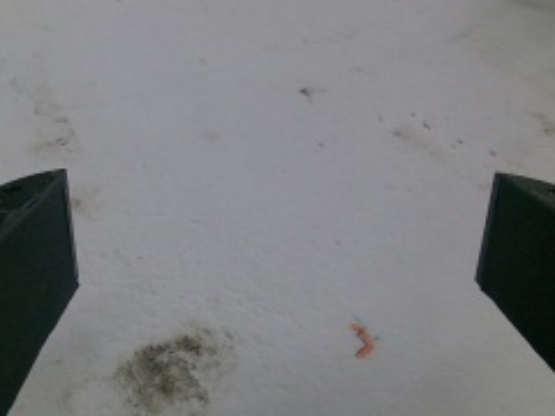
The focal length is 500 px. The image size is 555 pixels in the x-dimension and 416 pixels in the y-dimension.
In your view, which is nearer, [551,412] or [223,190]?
[551,412]

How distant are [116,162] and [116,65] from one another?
0.08 m

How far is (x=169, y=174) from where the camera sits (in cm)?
19.2

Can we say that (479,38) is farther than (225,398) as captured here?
Yes

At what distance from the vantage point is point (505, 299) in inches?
4.01

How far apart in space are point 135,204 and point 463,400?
119mm

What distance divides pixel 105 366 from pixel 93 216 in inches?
2.32

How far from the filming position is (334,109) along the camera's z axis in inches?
9.45

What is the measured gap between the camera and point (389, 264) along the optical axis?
17.1 cm

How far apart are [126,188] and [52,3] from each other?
0.19m

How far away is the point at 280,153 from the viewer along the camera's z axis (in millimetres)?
210

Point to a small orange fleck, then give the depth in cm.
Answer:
(364, 338), 14.8 cm

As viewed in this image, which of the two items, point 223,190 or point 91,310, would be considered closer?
point 91,310

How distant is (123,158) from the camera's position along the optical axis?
0.643 ft

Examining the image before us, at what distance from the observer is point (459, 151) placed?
8.89 inches

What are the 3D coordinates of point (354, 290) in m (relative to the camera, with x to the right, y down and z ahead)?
(0.024, 0.026, 0.161)

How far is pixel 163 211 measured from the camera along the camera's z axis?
0.18m

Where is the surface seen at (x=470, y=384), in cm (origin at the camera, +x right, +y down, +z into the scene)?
(5.1, 4.8, 14.2)
